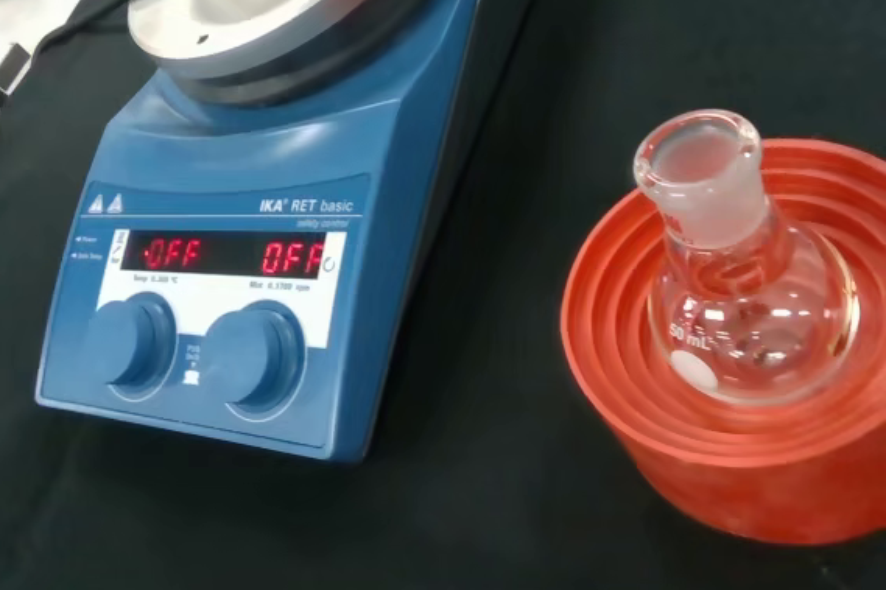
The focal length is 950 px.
> what is distance of the red ribbed stand to the camera
Measure in inches. Answer in JSON.
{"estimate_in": 8.4}
> Do you know how wide the bulb is, in inches? Answer in JSON.
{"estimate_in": 1.6}
> If I'm looking through this camera, how far away is the bulb, in inches? Answer in JSON.
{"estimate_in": 8.9}
